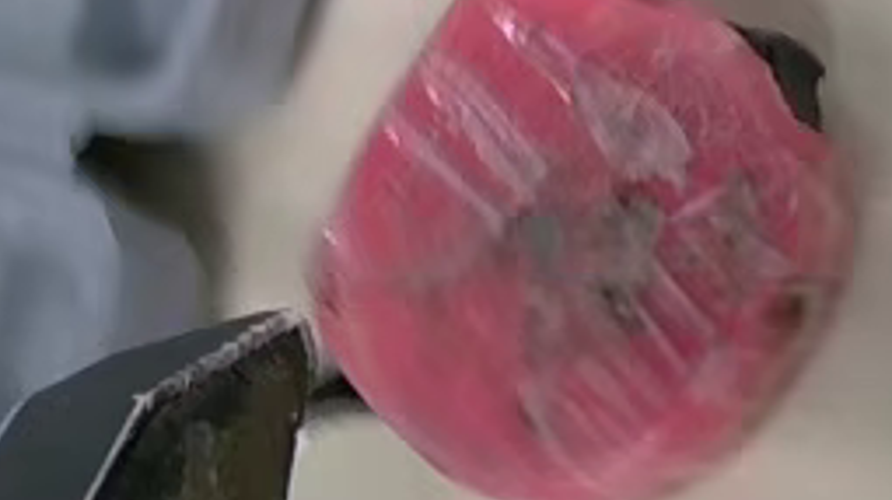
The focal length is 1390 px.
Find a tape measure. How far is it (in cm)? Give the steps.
Pixel: (578, 256)
Endpoints: (449, 478), (725, 19)
Size in the image = √((725 - 449)² + (478 - 19)²) = 536 px
Actual size ≈ 5.8 cm
Depth = focal length · actual size / size in the image = 1390 · 5.8 / 536 = 15.0 cm
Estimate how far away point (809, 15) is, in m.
0.155
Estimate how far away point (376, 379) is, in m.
0.158
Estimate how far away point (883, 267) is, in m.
0.145
